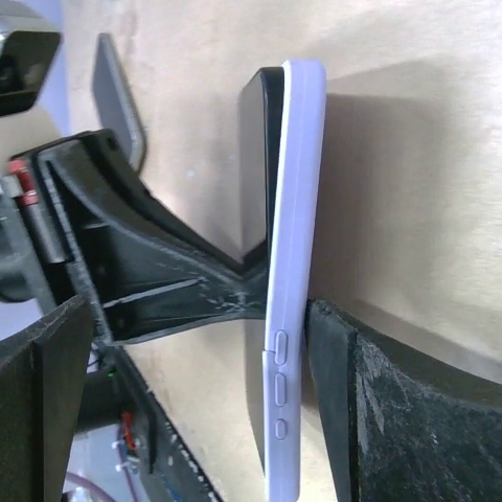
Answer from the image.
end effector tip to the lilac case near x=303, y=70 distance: 8 centimetres
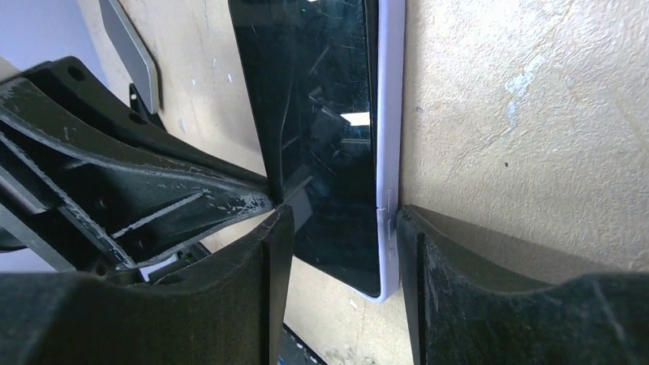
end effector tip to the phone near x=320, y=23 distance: 7 centimetres
